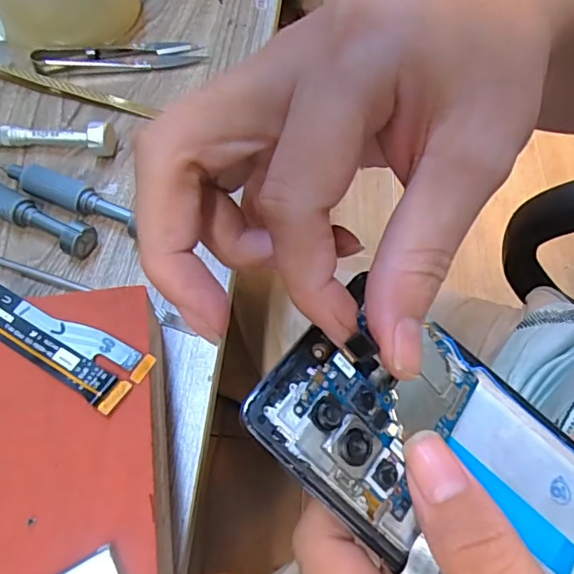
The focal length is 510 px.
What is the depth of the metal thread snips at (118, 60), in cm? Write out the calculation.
Edges: (32, 63), (207, 53)
Real size ≈ 11.0 cm
Size in pixels = sqrt((207 - 32)^2 + (63 - 53)^2) = 175 px
Distance from the camera = focal length * real size / size in pixels = 510 * 11.0 / 175 = 32.1 cm
